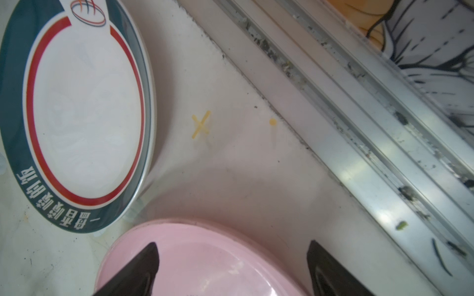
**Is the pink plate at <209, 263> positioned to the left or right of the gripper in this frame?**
left

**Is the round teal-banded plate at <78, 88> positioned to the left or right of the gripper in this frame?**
left

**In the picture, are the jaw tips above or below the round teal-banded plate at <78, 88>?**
below

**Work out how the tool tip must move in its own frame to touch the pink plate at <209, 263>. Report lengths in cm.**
left: 2.0 cm / down: 5.3 cm / forward: 2.5 cm

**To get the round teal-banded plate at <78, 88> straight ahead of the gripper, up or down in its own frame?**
up

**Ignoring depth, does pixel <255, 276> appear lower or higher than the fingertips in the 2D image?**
lower

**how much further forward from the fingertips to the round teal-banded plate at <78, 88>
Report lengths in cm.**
approx. 11.0 cm

